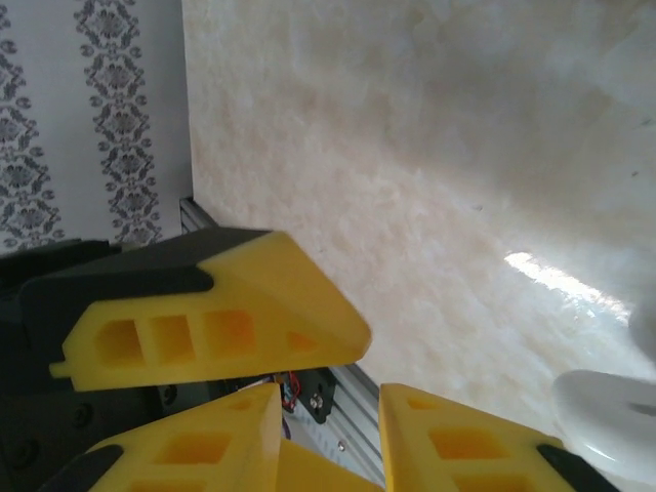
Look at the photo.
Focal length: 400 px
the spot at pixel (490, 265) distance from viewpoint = 220 mm
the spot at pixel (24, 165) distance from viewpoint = 505 mm
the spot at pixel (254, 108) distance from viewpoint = 387 mm
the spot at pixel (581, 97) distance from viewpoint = 166 mm
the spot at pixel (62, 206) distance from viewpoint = 551 mm
